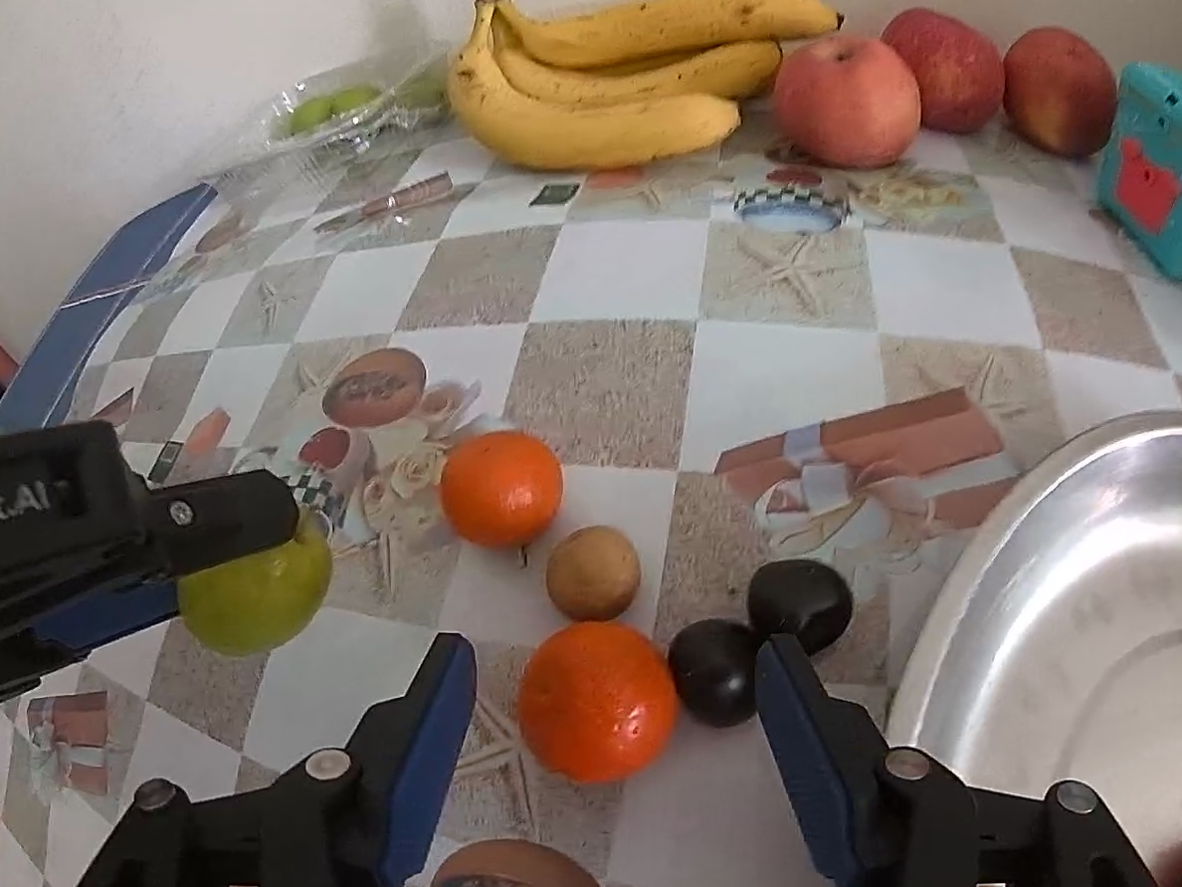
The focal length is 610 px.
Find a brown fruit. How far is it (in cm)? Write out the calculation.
Position in the image: (593, 571)
Endpoints: (546, 572), (640, 572)
Size in pixels = 640 - 546 = 94 px
True size ≈ 2.4 cm
Distance = focal length × true size / size in pixels = 610 × 2.4 / 94 = 15.6 cm
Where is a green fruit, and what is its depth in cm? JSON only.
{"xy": [256, 603], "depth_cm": 12.8}
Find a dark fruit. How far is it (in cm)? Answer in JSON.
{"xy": [803, 598], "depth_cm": 14.0}
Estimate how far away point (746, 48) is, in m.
0.254
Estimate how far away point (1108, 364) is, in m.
0.169
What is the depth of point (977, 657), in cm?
12.9
